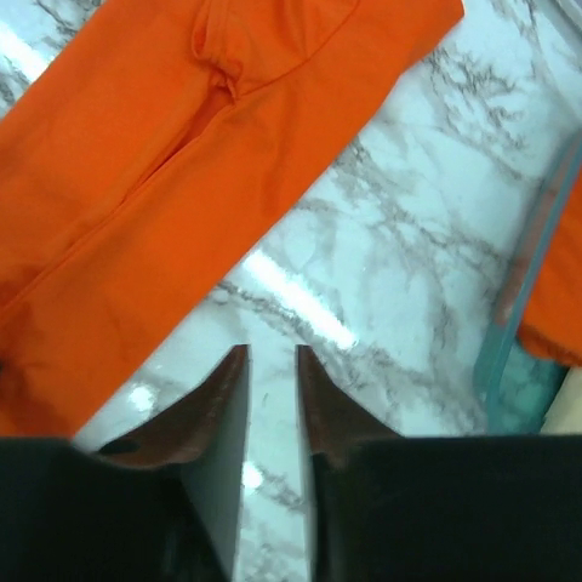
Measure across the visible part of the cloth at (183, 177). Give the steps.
Physical size: about 21.1 cm
Edges: (55, 61), (254, 242)
Size in the image = sqrt((254 - 55)^2 + (242 - 61)^2) = 269 px
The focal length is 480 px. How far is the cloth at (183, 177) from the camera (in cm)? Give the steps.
Distance from the camera = focal length * physical size / size in the image = 480 * 21.1 / 269 = 37.7 cm
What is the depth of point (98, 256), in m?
0.383
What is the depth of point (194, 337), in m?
0.413
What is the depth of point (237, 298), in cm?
41.7
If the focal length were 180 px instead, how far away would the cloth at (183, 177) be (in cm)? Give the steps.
Distance from the camera = focal length * physical size / size in the image = 180 * 21.1 / 269 = 14.1 cm
